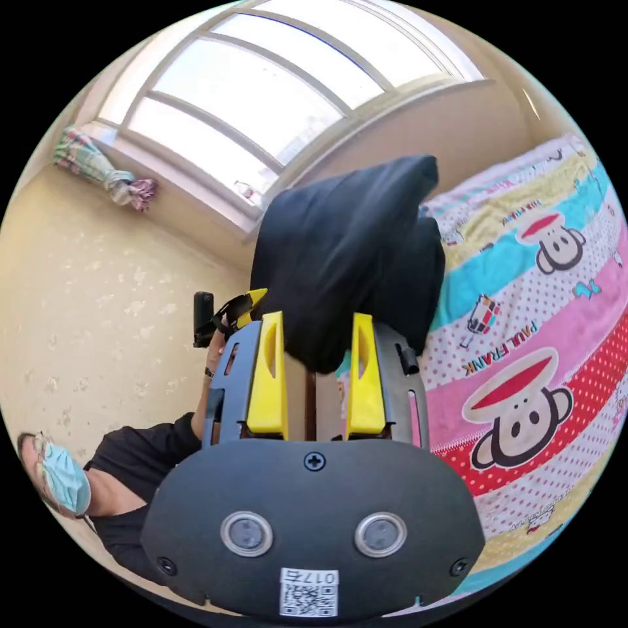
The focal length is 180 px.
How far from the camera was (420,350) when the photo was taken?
306 mm
